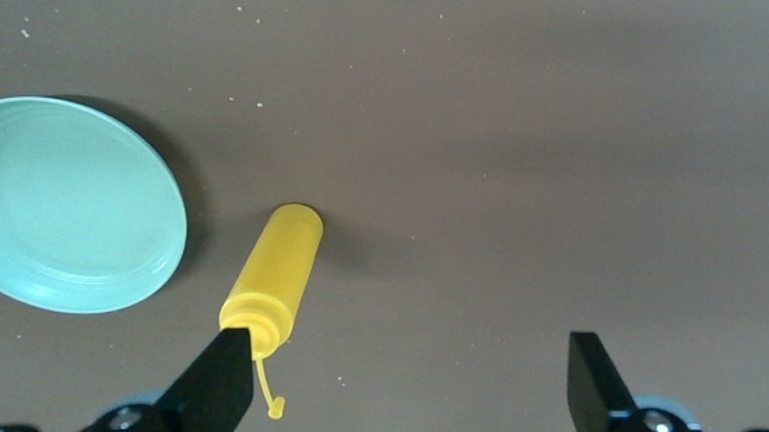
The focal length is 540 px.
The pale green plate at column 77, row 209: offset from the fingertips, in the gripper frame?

left 30.7 cm, down 2.8 cm, forward 29.8 cm

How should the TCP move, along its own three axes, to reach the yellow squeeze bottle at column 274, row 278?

left 11.0 cm, down 5.6 cm, forward 20.6 cm

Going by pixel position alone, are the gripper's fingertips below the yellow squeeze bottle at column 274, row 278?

yes

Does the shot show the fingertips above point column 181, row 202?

no

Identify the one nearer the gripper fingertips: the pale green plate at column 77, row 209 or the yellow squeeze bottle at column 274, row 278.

the yellow squeeze bottle

